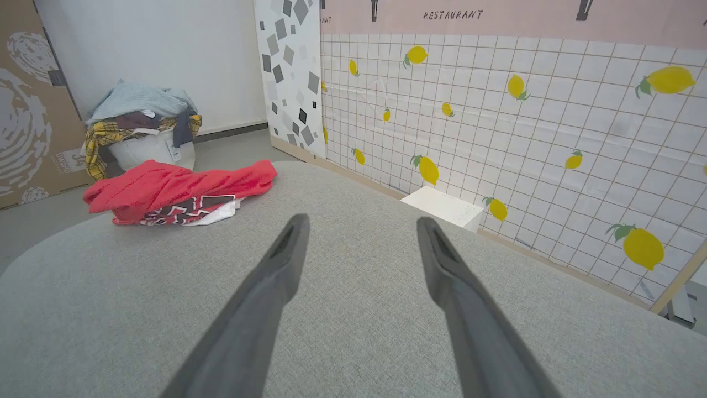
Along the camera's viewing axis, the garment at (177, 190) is 14 in out.
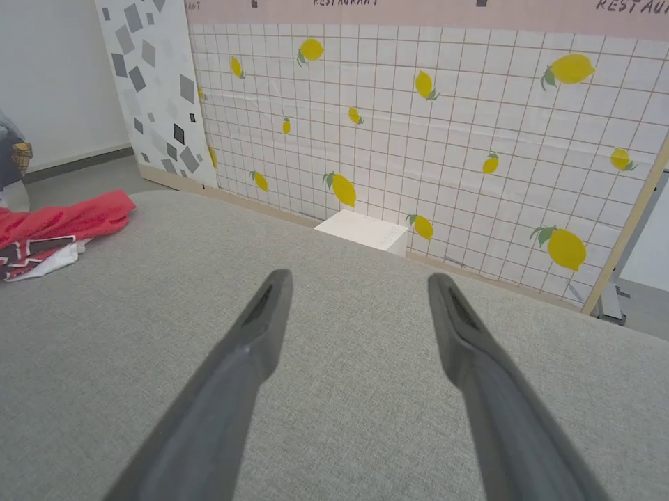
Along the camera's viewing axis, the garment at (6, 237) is 14 in out.
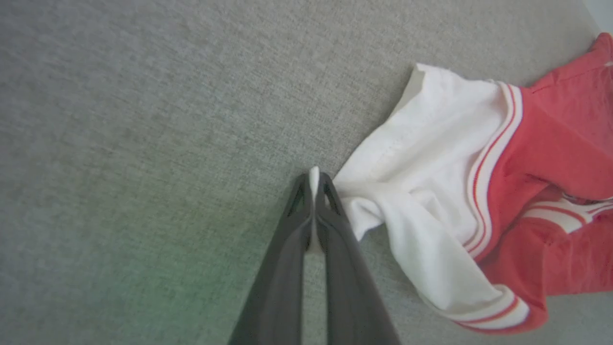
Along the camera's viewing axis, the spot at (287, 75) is 4 in out.
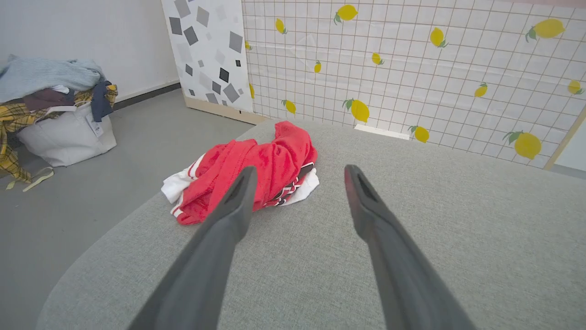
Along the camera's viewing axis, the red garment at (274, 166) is 10 in out.
